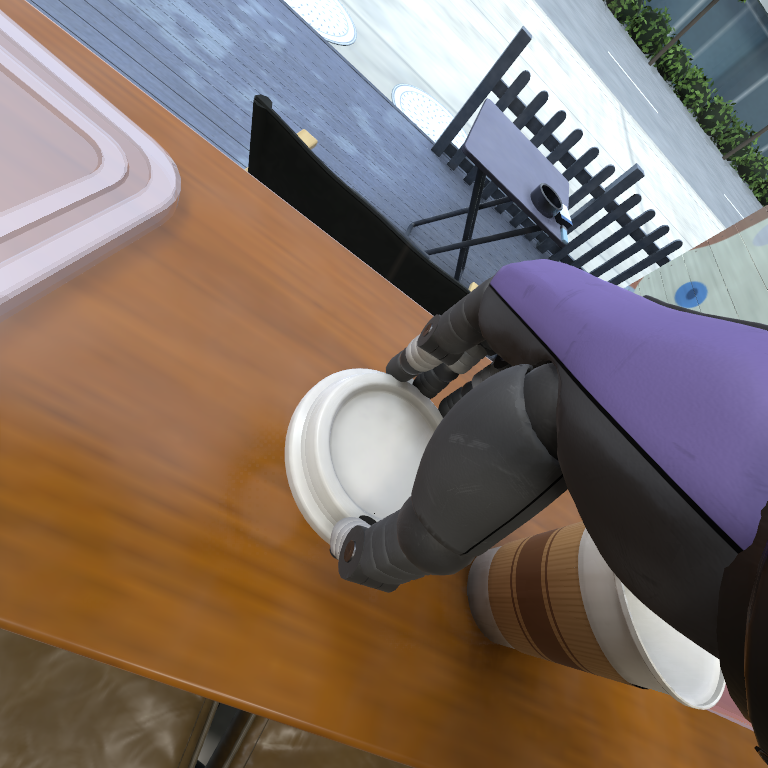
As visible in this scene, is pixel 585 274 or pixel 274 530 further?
pixel 274 530

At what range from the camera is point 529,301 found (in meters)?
0.098

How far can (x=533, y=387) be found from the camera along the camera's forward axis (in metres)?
0.081

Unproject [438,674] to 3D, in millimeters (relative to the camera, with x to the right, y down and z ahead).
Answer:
(31, 167, 229)

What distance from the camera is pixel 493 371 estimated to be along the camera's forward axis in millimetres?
181

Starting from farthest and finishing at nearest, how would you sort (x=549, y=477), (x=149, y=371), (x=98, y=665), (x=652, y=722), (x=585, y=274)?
(x=98, y=665)
(x=652, y=722)
(x=149, y=371)
(x=585, y=274)
(x=549, y=477)

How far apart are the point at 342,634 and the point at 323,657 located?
0.045ft

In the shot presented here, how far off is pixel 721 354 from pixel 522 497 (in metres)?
0.043

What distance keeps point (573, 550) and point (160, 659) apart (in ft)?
0.642

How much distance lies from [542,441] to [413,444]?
11.4 centimetres

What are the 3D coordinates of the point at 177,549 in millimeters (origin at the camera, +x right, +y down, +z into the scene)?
(-96, 77, 185)

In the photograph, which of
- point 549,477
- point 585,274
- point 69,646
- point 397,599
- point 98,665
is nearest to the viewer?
point 549,477

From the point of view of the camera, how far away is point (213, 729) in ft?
2.415

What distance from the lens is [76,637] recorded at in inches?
6.12

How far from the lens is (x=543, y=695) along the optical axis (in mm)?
261

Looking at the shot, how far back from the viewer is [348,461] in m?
0.168

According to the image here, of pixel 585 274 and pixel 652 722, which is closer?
pixel 585 274

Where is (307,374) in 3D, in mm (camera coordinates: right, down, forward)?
(-50, -6, 261)

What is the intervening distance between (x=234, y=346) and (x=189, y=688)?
168 mm

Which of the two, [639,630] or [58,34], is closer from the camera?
[639,630]

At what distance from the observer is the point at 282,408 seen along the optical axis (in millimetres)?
242

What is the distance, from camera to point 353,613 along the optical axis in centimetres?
21.6

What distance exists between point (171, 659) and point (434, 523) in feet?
0.495
